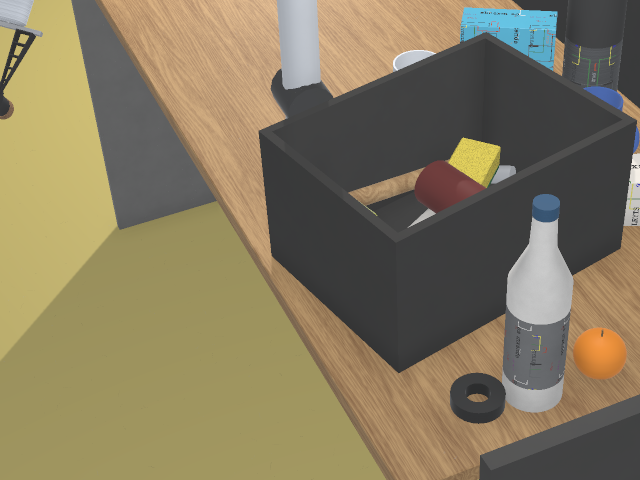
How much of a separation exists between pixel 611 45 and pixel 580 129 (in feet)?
0.813

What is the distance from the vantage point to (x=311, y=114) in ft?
5.498

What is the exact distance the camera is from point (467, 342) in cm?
163.3

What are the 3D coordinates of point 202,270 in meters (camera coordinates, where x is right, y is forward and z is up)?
(-0.282, 2.969, -0.073)

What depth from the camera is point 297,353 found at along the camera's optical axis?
2.734 m

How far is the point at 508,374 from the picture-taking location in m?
1.518

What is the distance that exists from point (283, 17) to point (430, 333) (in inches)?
20.11

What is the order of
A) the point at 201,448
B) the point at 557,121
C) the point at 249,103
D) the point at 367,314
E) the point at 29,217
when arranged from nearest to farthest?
the point at 367,314 → the point at 557,121 → the point at 249,103 → the point at 201,448 → the point at 29,217

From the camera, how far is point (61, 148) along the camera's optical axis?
11.154 ft

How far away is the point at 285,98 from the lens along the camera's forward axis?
72.56 inches

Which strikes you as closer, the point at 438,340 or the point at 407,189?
the point at 438,340

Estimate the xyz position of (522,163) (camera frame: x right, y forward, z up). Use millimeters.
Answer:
(304, 1854, 115)

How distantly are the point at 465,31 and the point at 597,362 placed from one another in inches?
23.90

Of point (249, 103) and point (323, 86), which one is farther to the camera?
point (249, 103)

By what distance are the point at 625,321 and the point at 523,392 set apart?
0.220 m

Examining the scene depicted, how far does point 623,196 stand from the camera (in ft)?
5.566

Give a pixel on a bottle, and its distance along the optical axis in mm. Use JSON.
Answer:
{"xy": [537, 315], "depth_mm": 1429}

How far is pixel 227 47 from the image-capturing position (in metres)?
2.253
